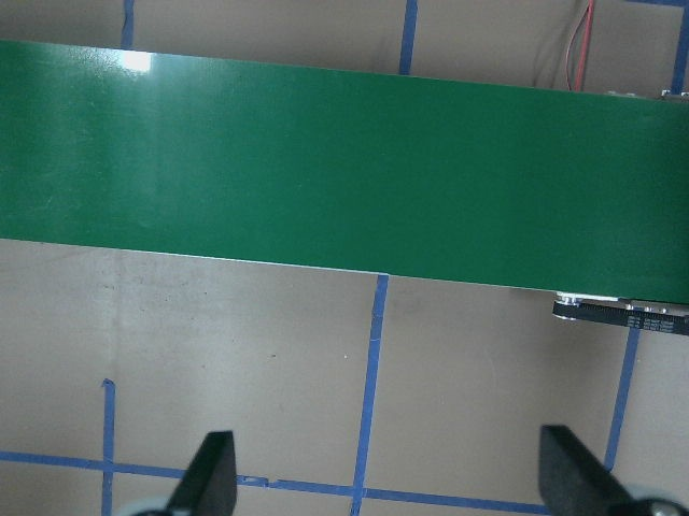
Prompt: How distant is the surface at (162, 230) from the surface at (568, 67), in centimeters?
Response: Around 36.5 cm.

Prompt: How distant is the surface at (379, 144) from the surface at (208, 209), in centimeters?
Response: Around 13.7 cm.

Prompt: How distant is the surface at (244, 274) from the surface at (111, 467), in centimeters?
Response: Around 23.6 cm.

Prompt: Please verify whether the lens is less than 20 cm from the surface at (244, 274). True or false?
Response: false

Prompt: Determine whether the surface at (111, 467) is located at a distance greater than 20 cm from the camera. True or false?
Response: true

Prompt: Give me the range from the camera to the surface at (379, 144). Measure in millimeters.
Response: Close to 371 mm.

